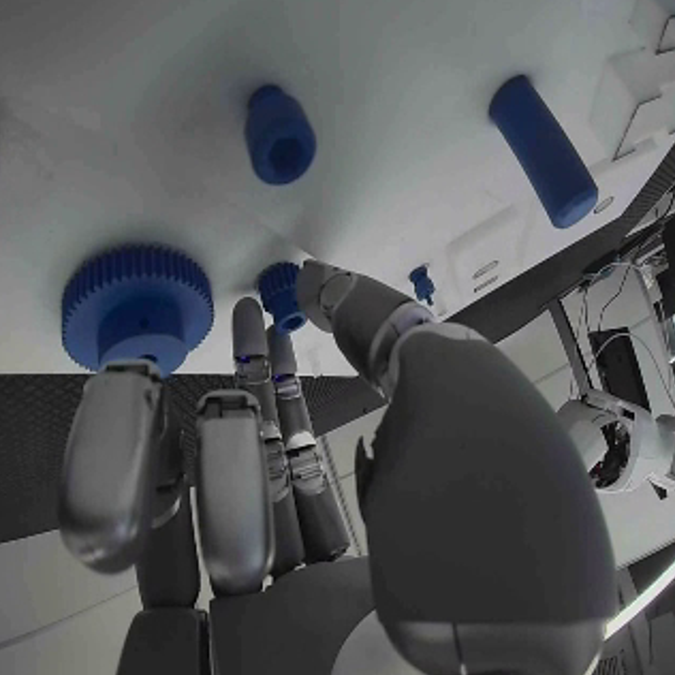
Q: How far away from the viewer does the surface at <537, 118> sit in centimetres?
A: Somewhere near 6.9cm.
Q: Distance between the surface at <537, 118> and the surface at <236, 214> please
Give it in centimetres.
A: roughly 10.3cm
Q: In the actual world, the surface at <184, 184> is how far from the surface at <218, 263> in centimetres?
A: My estimate is 4.0cm.
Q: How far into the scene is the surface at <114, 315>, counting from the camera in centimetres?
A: It's about 8.5cm away.
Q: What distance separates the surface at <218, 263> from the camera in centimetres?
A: Around 11.8cm.
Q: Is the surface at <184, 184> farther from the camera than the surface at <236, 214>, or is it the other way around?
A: The surface at <236, 214>, by depth.
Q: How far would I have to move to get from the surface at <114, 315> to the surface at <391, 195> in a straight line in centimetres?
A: approx 11.7cm
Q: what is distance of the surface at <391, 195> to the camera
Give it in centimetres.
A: The surface at <391, 195> sits about 12.6cm away.
